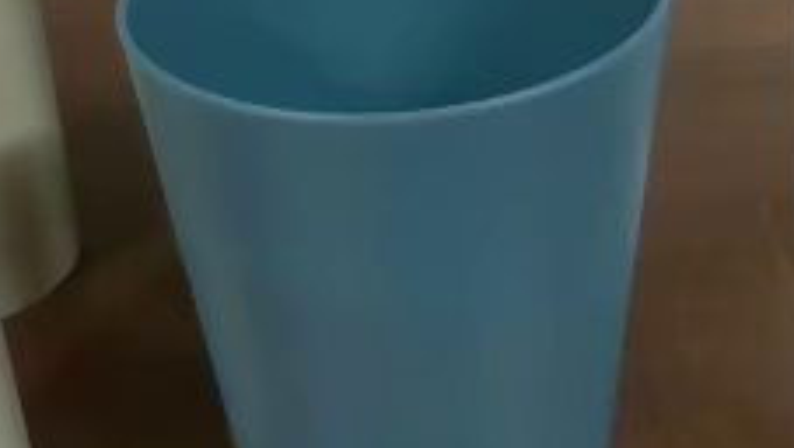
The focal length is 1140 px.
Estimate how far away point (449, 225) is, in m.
0.164
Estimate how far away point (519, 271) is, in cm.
17.2
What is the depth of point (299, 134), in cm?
15.8
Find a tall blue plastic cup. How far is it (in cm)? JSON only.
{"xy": [397, 29], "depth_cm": 24.0}
